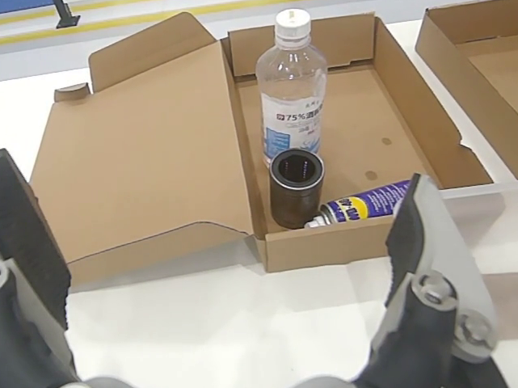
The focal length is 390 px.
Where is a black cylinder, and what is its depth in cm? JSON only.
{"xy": [295, 187], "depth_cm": 34.7}
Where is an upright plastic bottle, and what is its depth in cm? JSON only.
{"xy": [291, 93], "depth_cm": 35.0}
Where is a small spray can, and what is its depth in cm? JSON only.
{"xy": [364, 208], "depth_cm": 35.5}
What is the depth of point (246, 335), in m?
0.339
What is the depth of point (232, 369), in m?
0.322
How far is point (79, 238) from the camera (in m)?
0.392
